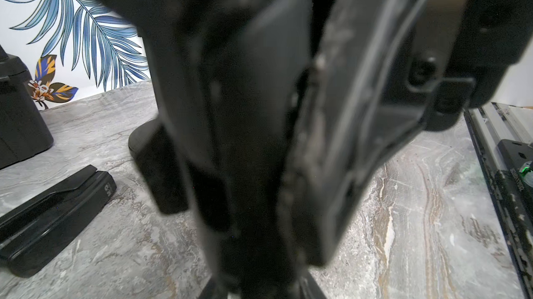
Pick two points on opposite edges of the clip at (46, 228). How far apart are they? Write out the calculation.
Real size ≈ 5.4 cm
Edge pixels: (28, 200), (60, 251)
Size in pixels = √((60 - 28)² + (251 - 200)²) = 60 px
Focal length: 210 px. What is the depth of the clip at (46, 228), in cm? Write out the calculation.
Distance from the camera = focal length × real size / size in pixels = 210 × 5.4 / 60 = 18.9 cm
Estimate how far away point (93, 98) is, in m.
0.458
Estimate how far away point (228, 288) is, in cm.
5.9
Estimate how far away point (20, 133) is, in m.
0.270
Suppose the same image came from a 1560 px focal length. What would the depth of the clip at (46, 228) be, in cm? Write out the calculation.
Distance from the camera = focal length × real size / size in pixels = 1560 × 5.4 / 60 = 140.4 cm
